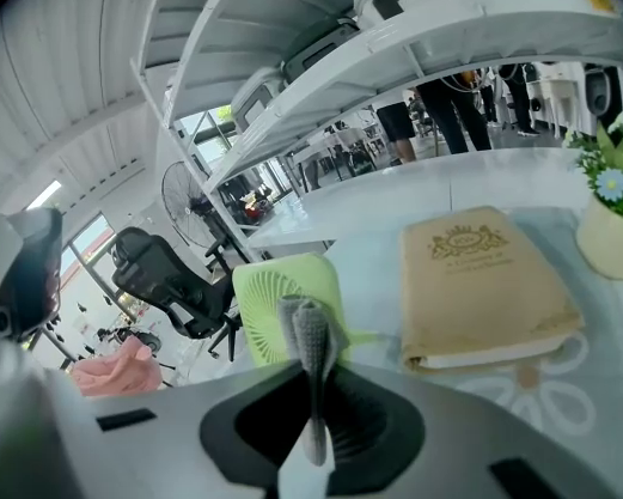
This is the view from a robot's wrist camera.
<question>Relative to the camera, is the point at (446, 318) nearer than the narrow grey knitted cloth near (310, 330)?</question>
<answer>No.</answer>
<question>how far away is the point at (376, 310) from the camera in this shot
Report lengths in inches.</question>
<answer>8.9 inches.</answer>
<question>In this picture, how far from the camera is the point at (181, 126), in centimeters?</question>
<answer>323.4 centimeters.</answer>
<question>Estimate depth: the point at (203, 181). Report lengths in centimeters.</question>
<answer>85.7 centimeters.</answer>
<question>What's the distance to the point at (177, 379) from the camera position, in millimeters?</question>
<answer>1293 millimeters.</answer>
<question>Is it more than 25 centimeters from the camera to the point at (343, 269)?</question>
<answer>Yes.</answer>
